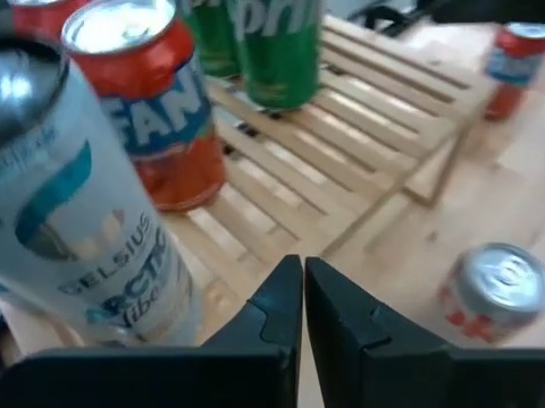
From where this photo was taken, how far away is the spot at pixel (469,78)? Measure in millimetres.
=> 322 millimeters
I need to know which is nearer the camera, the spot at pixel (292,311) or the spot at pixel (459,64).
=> the spot at pixel (292,311)
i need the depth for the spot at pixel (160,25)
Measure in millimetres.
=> 167 millimeters
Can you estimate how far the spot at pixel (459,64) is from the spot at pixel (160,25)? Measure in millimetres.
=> 586 millimeters
